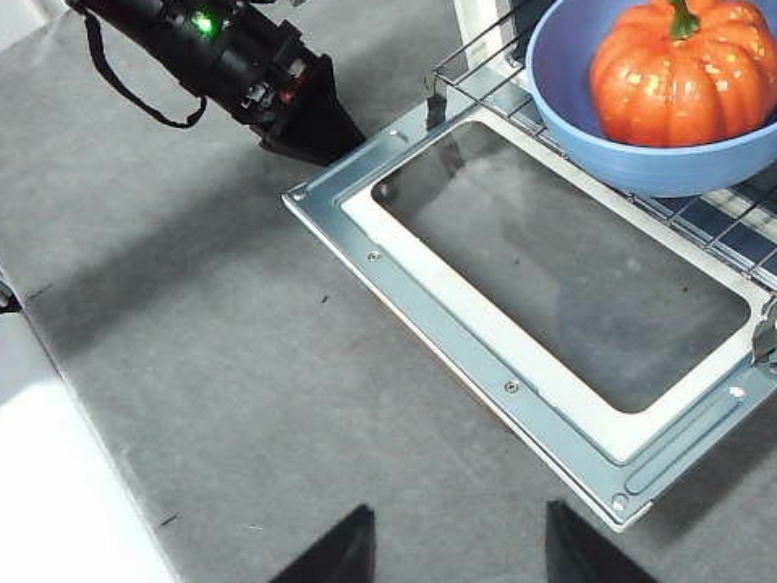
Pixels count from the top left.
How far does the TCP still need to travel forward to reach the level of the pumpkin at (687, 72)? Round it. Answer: About 22 cm
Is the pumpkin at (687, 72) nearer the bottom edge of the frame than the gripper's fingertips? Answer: No
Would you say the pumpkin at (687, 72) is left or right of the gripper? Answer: Right
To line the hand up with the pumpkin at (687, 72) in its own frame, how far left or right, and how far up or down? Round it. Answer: 10 cm to the right and 7 cm up
